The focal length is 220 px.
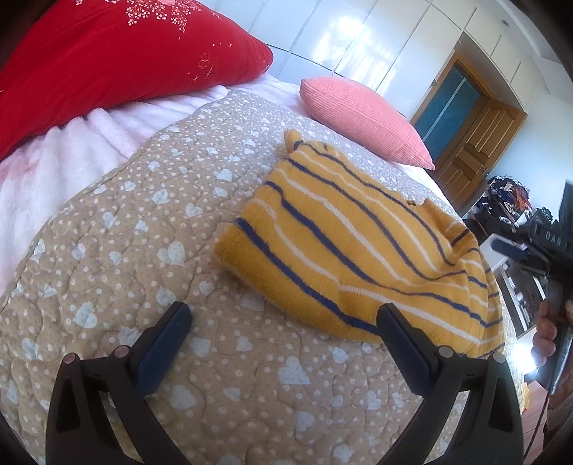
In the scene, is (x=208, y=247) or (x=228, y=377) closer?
(x=228, y=377)

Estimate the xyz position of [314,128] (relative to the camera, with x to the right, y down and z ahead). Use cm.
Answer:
(5.8, -20.3, 37.2)

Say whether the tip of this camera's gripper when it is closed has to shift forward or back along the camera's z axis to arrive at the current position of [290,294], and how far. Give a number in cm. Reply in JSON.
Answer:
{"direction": "back", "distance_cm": 2.3}

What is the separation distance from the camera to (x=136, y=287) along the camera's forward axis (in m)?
0.088

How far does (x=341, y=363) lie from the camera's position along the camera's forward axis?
11.0 centimetres

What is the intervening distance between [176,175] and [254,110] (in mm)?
240

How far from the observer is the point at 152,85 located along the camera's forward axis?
0.667ft

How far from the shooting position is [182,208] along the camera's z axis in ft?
0.437

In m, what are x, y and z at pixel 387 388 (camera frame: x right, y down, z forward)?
(0.067, 0.098, 0.106)

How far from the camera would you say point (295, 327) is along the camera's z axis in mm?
115

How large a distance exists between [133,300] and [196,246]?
0.049 meters

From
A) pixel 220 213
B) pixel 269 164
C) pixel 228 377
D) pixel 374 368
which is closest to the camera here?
pixel 228 377

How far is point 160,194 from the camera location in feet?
0.432

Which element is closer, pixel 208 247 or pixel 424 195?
pixel 208 247

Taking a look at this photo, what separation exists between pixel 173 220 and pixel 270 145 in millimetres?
176

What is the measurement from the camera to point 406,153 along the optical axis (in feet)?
1.465

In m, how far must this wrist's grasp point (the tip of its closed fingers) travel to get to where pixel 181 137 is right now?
0.178

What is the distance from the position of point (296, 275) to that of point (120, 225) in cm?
10.6

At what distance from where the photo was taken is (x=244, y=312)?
0.108 meters

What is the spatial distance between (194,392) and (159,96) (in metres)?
0.362

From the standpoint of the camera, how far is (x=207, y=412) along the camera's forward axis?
6.6 centimetres

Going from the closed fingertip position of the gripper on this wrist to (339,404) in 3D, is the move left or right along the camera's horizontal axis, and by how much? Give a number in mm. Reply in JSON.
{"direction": "right", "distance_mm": 30}

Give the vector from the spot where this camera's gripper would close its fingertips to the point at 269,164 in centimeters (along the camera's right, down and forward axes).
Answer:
(-1.4, -11.2, 9.3)

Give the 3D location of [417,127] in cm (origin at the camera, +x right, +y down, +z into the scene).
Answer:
(169.5, -139.9, 214.6)

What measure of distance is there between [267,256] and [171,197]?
0.083 m

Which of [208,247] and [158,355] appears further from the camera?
[208,247]

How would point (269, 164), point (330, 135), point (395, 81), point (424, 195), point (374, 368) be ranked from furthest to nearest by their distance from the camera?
1. point (395, 81)
2. point (424, 195)
3. point (330, 135)
4. point (269, 164)
5. point (374, 368)
